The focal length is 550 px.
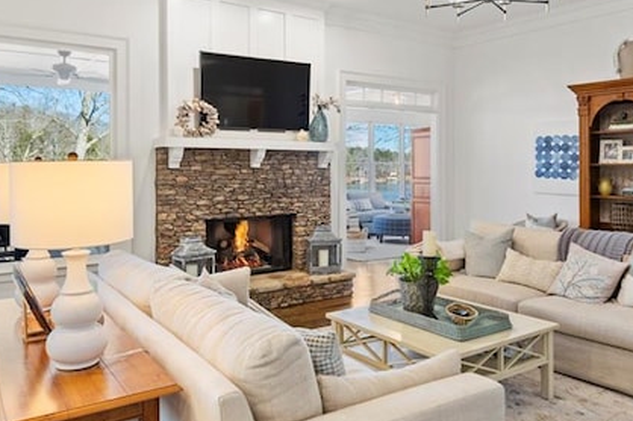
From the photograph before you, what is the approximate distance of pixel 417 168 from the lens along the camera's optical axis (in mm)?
9759

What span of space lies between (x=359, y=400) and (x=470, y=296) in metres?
2.59

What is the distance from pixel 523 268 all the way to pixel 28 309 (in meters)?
3.36

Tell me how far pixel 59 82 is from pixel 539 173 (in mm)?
5878

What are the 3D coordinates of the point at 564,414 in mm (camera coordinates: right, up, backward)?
(1337, -1093, -3060)

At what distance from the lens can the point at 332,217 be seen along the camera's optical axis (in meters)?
6.41

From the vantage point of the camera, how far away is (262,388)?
5.31 ft

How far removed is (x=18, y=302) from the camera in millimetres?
2648

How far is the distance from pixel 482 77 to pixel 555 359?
4365 millimetres

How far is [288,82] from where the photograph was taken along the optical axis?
18.6 feet

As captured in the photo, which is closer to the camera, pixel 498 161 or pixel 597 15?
pixel 597 15

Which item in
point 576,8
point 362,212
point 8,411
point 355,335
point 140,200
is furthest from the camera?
point 362,212

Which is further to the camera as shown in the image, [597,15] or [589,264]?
[597,15]

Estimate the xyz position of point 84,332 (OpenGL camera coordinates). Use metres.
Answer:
(-0.78, -0.41, -1.90)

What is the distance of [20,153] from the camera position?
590 cm

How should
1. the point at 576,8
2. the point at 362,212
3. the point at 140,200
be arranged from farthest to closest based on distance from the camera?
the point at 362,212 → the point at 576,8 → the point at 140,200

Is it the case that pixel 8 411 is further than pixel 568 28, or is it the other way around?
pixel 568 28

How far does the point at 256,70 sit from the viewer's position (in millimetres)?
5466

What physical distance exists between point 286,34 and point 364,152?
5.25 metres

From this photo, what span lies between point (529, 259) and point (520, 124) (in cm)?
289

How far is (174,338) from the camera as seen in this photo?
6.63 feet

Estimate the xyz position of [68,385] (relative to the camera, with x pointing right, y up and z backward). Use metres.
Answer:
(-0.78, -0.54, -1.78)

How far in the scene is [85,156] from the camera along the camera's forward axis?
19.7ft
